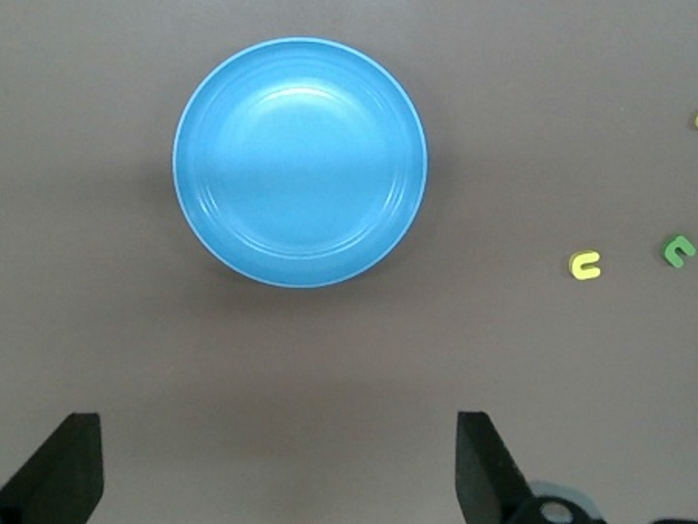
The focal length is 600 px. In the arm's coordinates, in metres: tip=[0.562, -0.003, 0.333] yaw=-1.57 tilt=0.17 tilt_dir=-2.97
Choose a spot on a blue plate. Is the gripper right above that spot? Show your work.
Blue plate: pixel (302, 156)
Where the gripper would land: (293, 170)
Gap right in the picture ≈ 0.008 m
Gap up in the picture ≈ 0.011 m
Picture right, in the arm's axes = (cos(yaw), sin(yaw)) = (cos(-1.57), sin(-1.57)) = (0.001, -1.000)
Picture up, in the arm's axes = (-sin(yaw), cos(yaw)) = (1.000, 0.001)
Move = gap right × picture right + gap up × picture up = 0.008 × (0.001, -1.000) + 0.011 × (1.000, 0.001) = (0.011, -0.008) m
Target = tip + move = (0.562, -0.003) + (0.011, -0.008) = (0.573, -0.011) m
Length of the move = √(0.011² + (-0.008)²) = 0.014 m
Lined up (within 0.02 m)? 0.014 < 0.02, so yes
